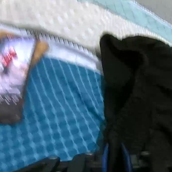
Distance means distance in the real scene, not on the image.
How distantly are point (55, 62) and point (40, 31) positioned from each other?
9.4 centimetres

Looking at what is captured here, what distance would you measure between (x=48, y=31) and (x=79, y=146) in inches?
8.96

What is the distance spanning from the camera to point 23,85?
0.647 feet

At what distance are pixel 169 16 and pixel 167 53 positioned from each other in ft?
1.057

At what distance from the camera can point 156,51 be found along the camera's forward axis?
11.56 inches

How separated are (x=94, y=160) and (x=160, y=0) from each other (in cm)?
66.6

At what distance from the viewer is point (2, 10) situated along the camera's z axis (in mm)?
365

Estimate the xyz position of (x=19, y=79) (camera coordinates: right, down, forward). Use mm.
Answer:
(-87, -11, 203)

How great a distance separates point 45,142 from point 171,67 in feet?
0.829

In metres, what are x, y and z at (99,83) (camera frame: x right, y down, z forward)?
(0.019, -0.003, 0.234)

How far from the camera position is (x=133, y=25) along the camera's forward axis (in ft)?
1.487

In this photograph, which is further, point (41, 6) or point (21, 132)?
point (41, 6)

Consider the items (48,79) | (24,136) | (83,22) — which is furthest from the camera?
(83,22)

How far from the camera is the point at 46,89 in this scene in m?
0.212

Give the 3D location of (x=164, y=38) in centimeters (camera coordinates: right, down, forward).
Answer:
(23.5, -15.2, 45.5)

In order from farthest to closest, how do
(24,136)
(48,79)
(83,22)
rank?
(83,22) → (48,79) → (24,136)

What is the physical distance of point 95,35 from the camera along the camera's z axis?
1.114 ft

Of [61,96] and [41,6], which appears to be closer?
[61,96]

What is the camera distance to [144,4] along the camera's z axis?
51.3 centimetres

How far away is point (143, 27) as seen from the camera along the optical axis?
0.466 metres

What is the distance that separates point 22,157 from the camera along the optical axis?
0.469ft

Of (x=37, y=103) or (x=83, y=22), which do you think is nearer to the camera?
(x=37, y=103)

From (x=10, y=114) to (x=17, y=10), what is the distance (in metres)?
0.320
